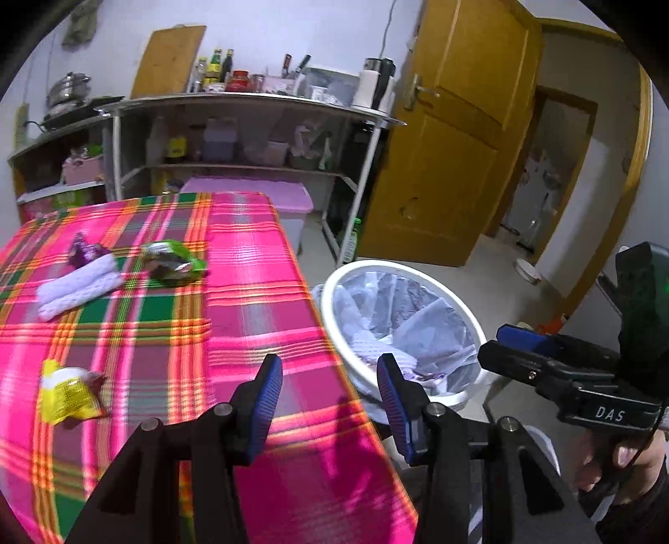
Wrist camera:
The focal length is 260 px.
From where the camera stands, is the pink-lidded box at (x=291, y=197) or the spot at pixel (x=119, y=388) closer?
the spot at pixel (x=119, y=388)
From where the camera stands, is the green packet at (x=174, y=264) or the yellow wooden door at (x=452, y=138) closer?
the green packet
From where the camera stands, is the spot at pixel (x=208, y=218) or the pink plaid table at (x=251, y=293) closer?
the pink plaid table at (x=251, y=293)
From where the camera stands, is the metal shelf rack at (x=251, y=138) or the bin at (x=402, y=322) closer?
the bin
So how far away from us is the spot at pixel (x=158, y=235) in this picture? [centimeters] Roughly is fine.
28 centimeters
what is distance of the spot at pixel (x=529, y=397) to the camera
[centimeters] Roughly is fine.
61 centimeters
